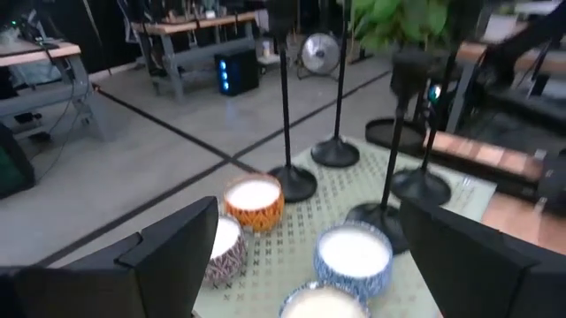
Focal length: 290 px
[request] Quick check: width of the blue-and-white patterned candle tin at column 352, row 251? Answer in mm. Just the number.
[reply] 64
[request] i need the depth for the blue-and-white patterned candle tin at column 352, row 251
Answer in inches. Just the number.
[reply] 10
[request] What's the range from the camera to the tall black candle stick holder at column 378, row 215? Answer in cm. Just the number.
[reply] 29
